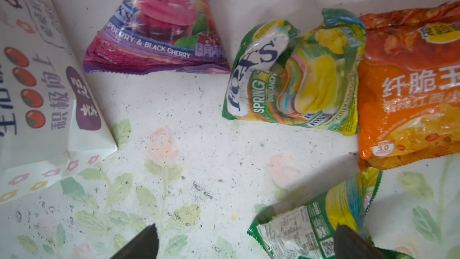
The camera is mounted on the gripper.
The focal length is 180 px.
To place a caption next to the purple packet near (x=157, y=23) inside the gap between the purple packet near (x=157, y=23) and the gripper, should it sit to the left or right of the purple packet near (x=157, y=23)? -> right
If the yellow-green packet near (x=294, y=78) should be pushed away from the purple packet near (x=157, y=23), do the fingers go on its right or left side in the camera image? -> left
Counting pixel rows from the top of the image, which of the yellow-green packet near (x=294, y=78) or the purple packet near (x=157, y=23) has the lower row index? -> the purple packet
